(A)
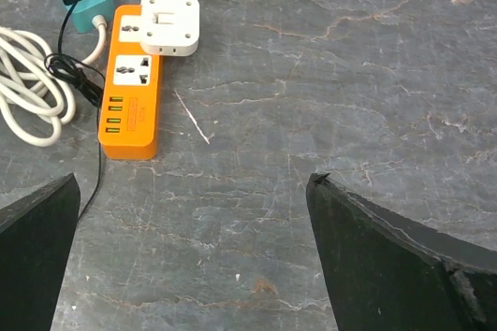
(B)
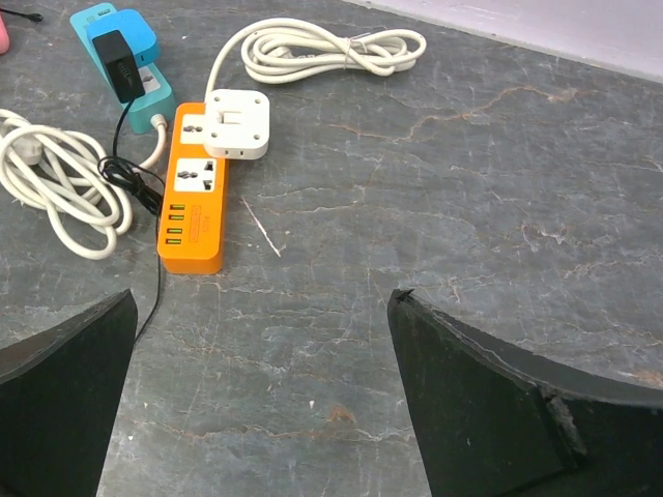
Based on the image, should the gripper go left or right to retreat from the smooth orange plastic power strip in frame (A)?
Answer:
right
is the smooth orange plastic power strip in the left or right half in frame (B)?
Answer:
left
